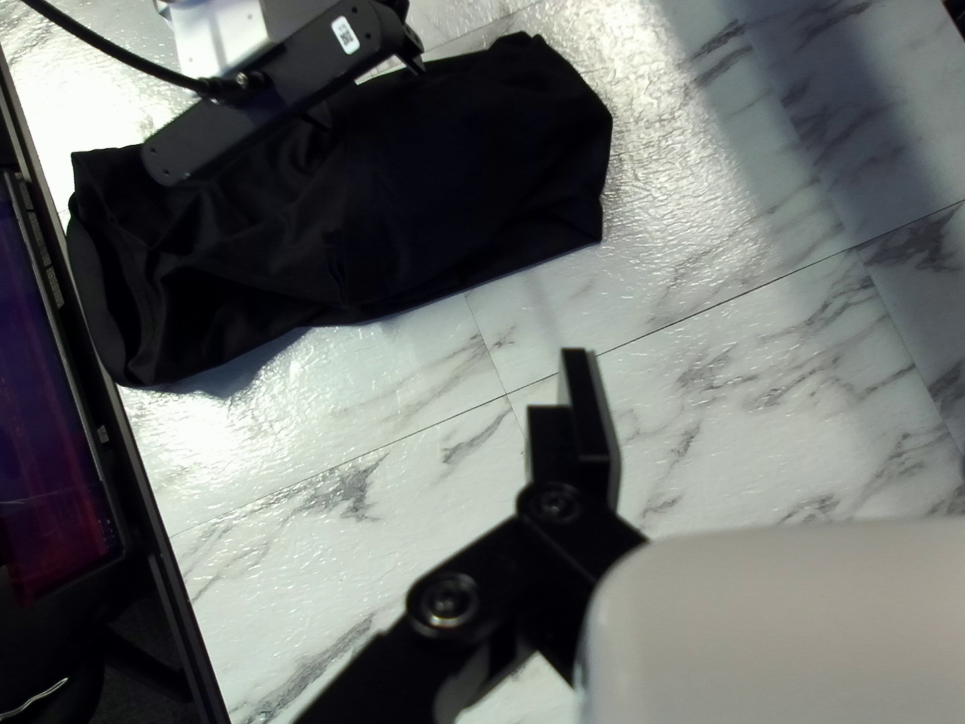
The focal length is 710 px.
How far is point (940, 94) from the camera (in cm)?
57.8
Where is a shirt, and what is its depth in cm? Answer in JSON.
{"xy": [460, 175], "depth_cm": 56.1}
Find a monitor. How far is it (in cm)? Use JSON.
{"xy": [17, 404], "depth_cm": 61.6}
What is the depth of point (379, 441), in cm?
58.3
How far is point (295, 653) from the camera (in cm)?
56.8
